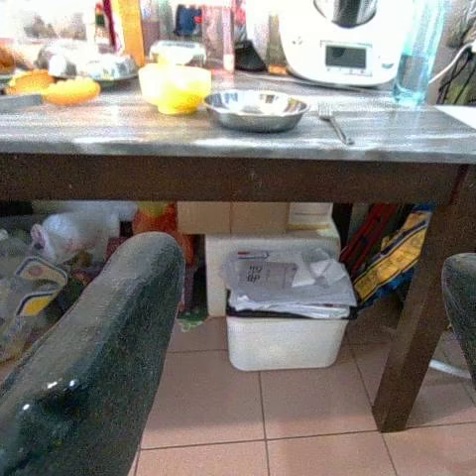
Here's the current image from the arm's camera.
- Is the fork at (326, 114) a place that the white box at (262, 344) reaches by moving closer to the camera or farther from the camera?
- closer
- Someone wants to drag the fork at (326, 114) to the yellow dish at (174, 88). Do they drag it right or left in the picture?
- left
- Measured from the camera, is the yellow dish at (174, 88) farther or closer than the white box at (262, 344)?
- closer
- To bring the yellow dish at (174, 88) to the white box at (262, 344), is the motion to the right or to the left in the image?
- right
